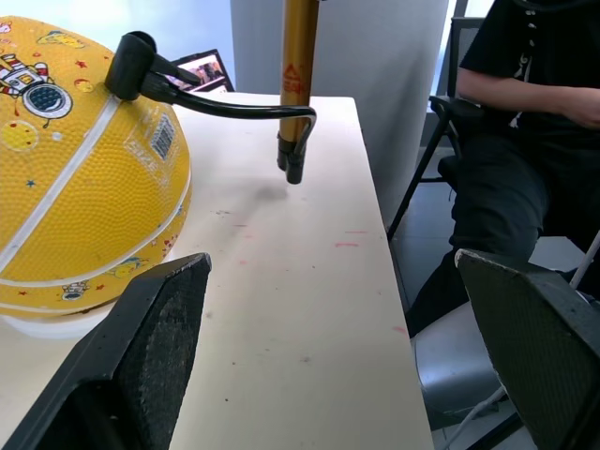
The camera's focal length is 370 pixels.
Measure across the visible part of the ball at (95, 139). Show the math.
Real span ≈ 14.5 cm
Edge pixels: (95, 43), (95, 306)
Span in pixels = 306 - 43 = 263 px
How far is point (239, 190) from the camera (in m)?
0.375
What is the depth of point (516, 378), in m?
0.078
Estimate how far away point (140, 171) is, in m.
0.189
